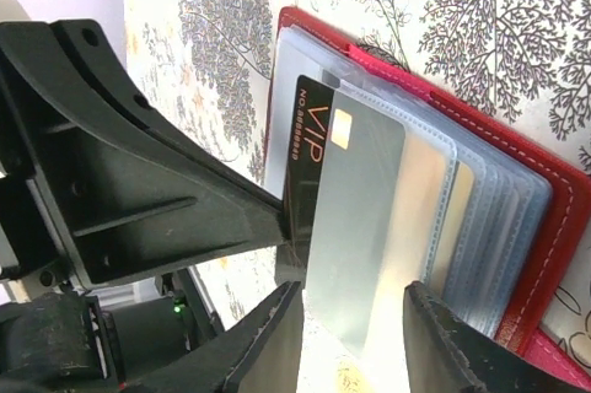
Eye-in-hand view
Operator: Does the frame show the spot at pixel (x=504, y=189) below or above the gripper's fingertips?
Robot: above
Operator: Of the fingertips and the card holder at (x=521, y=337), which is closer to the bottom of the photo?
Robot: the card holder at (x=521, y=337)
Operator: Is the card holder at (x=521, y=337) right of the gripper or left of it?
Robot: right
